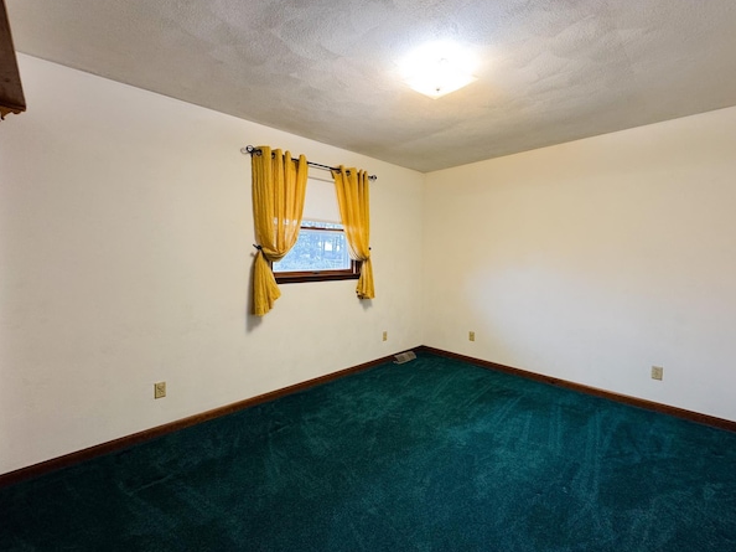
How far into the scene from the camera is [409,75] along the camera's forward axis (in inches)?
82.5

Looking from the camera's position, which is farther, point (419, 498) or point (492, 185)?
point (492, 185)

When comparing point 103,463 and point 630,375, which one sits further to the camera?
point 630,375

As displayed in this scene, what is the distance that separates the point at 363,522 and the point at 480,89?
2.68 metres

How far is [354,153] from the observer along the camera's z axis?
3.75 m

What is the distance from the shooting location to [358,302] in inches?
152

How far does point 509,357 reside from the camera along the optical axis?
3797 mm

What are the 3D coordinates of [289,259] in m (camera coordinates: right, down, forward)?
(-0.75, -0.15, 3.29)

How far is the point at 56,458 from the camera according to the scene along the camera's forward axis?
2.12 meters

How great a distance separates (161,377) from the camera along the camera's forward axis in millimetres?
2516

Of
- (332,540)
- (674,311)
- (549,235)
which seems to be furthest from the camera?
(549,235)

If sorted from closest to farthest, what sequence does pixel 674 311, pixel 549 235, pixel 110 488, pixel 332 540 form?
pixel 332 540
pixel 110 488
pixel 674 311
pixel 549 235

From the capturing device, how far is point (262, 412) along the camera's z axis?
9.35 ft

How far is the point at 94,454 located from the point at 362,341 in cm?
243

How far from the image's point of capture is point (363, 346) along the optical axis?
3.95m

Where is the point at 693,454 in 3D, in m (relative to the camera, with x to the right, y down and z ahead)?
(2.19, 1.20, 2.18)

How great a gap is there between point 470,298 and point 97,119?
3787mm

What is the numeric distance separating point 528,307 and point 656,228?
1319 mm

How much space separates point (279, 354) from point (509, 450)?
6.77 ft

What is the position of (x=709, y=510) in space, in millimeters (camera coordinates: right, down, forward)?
(1775, 1216, 1683)

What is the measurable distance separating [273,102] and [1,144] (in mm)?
1558

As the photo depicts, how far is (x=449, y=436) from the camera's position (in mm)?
2463

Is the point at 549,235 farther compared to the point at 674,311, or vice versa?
the point at 549,235
